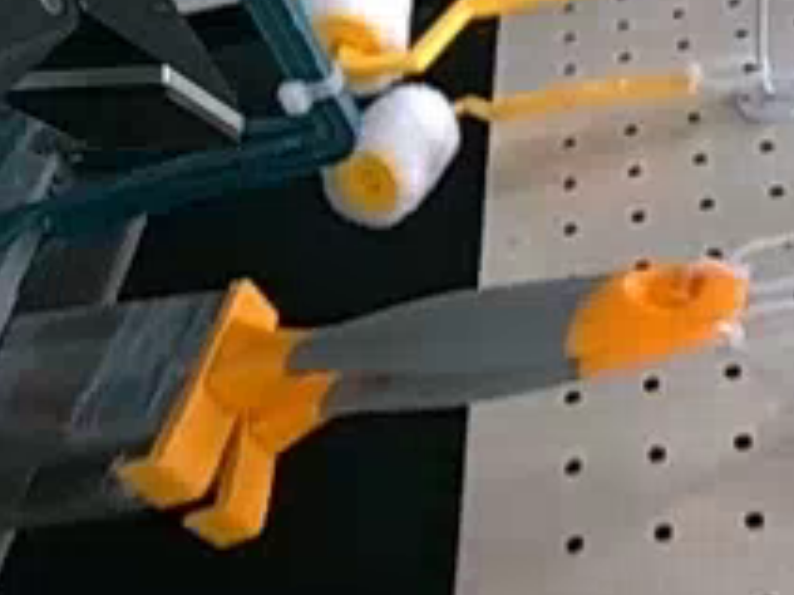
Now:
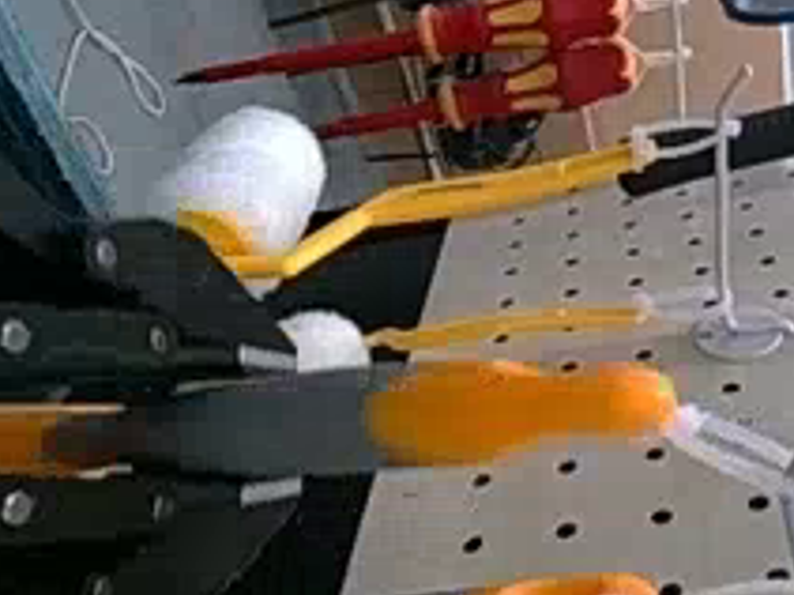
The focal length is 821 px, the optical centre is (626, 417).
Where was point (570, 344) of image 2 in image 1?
[629, 109]
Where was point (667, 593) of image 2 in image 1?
hidden
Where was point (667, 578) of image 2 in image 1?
hidden
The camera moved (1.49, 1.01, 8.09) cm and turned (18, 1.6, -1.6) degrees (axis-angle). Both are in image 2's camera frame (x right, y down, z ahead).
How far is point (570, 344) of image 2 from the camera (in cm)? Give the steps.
Match in image 1: (629, 109)
Lens distortion: small
With the camera's turn undone = (629, 109) rotated by (-18, -1.6, 1.6) degrees = (611, 380)
Parallax in x = 611 - 570 = 41 px
Pixels from centre = 611 - 626 = -15 px
Depth = (focal length × move right - pixels from centre × move ahead) / parallax = (821 × 1.49 - (-15) × 8.09) / 41 = (1223.29 - (-121.35)) / 41 = 1344.64 / 41 = 32.8 cm
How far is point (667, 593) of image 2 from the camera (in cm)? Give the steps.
Match in image 1: hidden, so can't triangulate
Depth ≈ 22.5 cm
